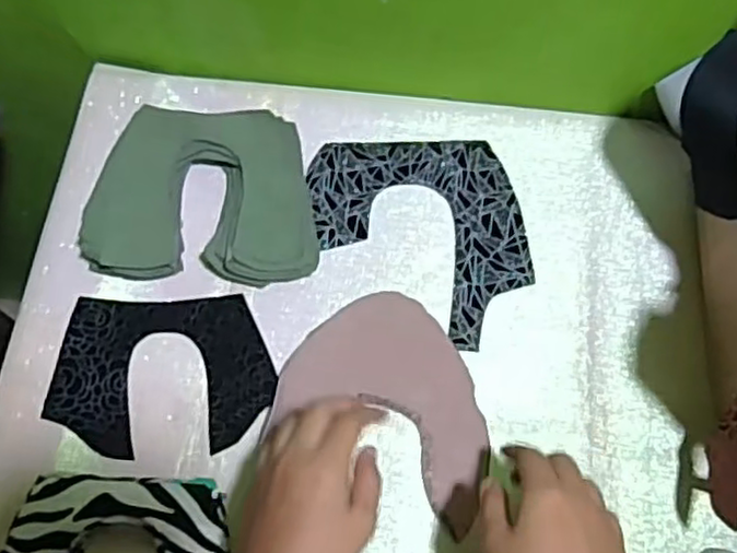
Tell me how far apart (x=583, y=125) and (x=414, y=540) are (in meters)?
0.36

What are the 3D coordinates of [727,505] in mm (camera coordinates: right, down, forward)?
(221, 141, 452)

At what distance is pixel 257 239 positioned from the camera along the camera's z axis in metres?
0.55

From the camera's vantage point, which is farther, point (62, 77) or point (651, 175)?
point (62, 77)

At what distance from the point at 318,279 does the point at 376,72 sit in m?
0.18

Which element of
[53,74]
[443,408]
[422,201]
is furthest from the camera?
[53,74]

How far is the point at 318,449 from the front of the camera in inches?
16.61

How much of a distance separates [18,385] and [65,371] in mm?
34

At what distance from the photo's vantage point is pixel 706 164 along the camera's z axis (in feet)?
1.57

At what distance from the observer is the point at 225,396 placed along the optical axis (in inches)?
21.02

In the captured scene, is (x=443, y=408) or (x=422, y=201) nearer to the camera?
(x=443, y=408)

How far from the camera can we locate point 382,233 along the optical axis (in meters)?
0.58

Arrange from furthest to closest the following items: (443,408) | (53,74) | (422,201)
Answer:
(53,74)
(422,201)
(443,408)

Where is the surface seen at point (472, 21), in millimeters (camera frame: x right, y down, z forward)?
(76, -187, 538)

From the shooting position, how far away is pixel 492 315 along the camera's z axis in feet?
1.83

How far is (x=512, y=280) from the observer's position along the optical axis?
22.28 inches

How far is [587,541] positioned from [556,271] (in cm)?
23.4

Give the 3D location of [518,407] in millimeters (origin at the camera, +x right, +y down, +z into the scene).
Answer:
(108, 94, 529)

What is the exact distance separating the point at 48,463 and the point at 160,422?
7.8cm

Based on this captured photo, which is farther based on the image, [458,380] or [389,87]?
[389,87]

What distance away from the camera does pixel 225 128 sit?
57.8 centimetres

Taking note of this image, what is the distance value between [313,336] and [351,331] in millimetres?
29

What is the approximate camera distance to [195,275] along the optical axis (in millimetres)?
573
